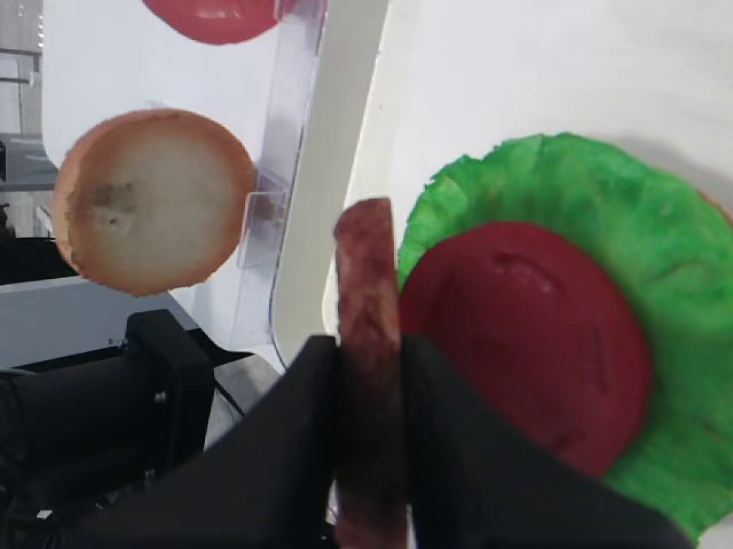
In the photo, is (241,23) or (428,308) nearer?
(428,308)

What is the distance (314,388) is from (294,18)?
21.0cm

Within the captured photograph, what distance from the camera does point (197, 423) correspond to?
41.8 cm

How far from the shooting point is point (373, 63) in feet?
0.760

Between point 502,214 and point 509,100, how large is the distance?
0.149ft

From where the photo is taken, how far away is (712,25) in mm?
144

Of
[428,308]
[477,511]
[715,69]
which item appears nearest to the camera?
[477,511]

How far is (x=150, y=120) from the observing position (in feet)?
0.814

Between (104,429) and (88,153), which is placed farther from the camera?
(104,429)

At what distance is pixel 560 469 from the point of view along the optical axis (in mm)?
69

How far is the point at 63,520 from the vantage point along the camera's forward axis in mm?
393

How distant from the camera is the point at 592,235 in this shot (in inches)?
5.86

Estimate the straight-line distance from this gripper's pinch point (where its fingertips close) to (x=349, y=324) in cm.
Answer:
1.9

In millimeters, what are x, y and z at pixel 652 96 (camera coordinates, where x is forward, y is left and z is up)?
(156, -78, 44)

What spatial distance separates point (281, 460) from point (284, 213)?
0.189 m

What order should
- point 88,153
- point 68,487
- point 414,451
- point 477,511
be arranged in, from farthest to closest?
point 68,487
point 88,153
point 414,451
point 477,511

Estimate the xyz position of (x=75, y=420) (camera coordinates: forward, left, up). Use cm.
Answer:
(37.1, 19.4, -10.8)

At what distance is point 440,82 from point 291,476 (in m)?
0.173

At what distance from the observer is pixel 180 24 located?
22.6cm

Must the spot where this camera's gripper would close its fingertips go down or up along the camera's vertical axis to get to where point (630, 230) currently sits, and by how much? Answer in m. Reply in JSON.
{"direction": "up", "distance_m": 0.032}

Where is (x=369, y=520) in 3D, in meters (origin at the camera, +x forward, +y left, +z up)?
(0.103, 0.000, -0.049)

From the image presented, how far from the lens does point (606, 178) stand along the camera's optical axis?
14.5cm

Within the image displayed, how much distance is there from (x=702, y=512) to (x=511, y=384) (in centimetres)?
5.4

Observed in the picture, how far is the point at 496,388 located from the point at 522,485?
0.104m

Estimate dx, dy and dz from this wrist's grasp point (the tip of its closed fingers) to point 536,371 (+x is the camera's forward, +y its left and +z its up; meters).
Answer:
(0.033, -0.047, -0.006)

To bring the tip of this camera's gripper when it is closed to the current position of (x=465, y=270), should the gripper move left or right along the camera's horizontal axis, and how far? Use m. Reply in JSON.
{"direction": "right", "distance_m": 0.030}

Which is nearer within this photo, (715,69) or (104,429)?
(715,69)
